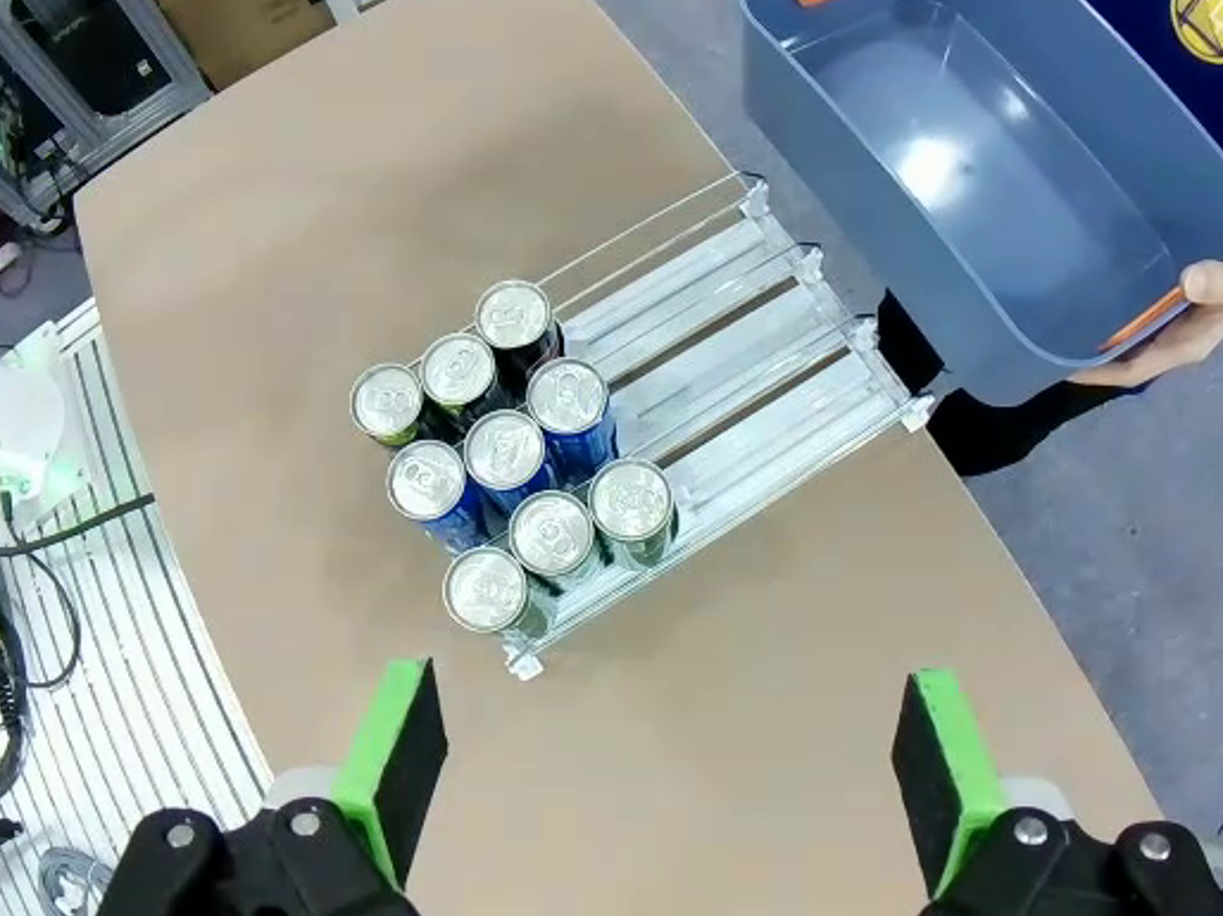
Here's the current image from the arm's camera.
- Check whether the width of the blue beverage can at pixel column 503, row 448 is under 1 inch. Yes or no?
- No
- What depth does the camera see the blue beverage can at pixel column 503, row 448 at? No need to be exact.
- 53 centimeters
